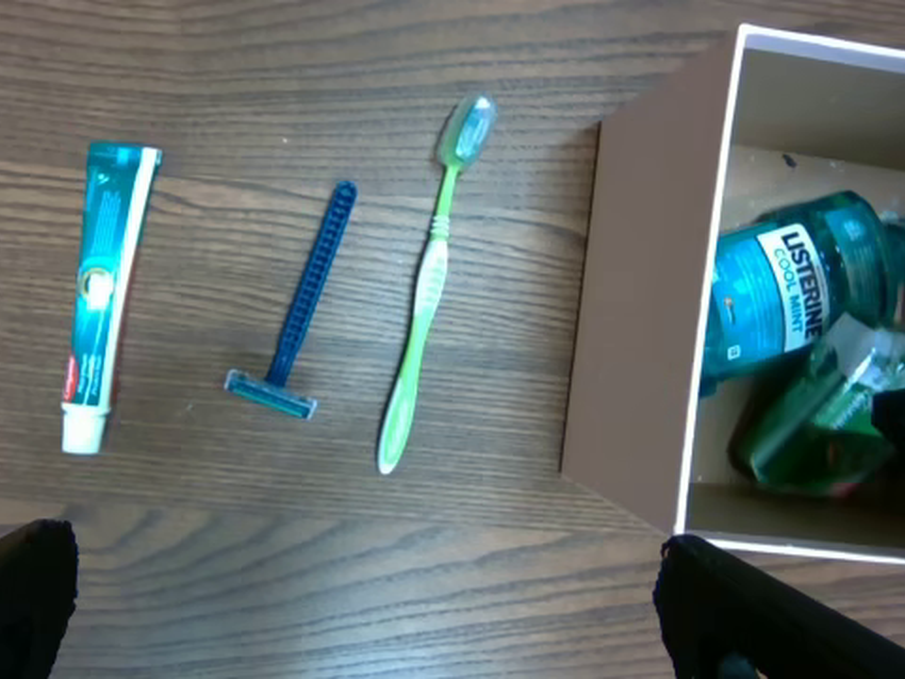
distance from fingertips to the teal bottle (centimetres):
29.1
distance from fingertips to the toothpaste tube at 121,163 (centimetres):
24.8
